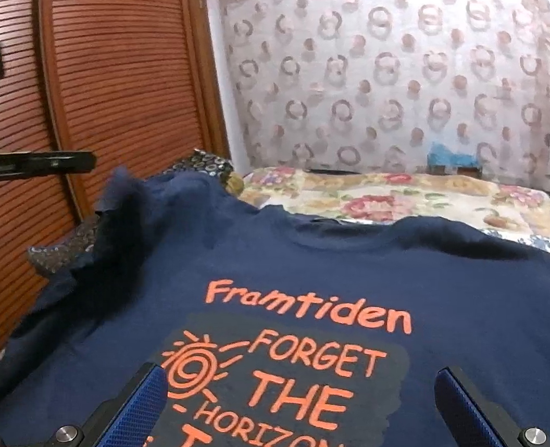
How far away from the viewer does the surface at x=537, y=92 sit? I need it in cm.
136.6 cm
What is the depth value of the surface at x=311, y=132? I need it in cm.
219.2 cm
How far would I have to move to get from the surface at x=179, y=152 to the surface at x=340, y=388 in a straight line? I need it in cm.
123.6 cm
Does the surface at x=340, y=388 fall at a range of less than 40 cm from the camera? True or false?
true
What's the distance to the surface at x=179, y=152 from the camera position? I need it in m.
1.266 m
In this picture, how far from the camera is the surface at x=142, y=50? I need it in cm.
100.9 cm
